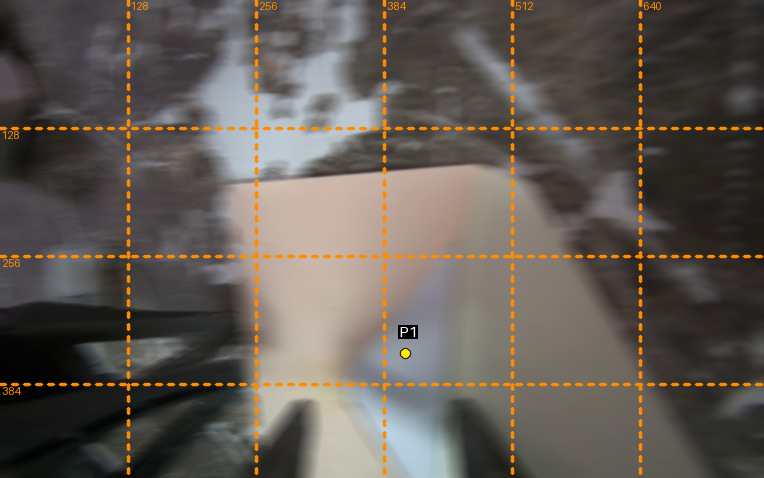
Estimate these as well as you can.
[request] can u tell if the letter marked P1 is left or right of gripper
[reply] Right.
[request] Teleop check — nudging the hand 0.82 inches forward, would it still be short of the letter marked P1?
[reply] No.
